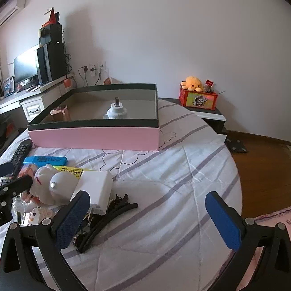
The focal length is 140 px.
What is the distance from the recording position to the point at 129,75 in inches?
46.76

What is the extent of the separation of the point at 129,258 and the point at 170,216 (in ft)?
0.218

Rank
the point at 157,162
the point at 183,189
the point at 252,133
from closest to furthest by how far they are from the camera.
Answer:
the point at 183,189
the point at 157,162
the point at 252,133

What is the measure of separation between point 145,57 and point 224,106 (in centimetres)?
97.6

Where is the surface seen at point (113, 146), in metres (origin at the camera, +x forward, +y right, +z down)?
(0.231, -0.054, 0.001)

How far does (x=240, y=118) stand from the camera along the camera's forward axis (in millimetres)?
1366

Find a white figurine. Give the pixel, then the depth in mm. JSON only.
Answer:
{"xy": [55, 185], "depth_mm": 127}

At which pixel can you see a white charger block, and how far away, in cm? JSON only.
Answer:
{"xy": [97, 190], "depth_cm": 13.6}

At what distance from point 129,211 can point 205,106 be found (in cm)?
121.2

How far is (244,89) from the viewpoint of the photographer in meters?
1.148

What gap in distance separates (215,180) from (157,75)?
1.228 m

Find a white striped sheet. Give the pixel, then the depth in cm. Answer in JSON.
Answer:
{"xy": [171, 179], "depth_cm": 18.4}

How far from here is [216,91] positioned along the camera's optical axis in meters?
1.219

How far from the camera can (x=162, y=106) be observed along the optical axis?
1.242ft

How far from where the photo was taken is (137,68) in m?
1.145

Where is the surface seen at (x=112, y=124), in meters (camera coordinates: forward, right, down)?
(0.207, -0.051, -0.033)

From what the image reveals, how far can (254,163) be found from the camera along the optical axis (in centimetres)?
115.4

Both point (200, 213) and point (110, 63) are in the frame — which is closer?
point (200, 213)

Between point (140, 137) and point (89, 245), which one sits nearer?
point (89, 245)

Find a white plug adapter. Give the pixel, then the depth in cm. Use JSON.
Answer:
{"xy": [115, 110], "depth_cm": 23.4}

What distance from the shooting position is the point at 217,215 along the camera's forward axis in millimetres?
79

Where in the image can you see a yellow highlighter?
(70,171)
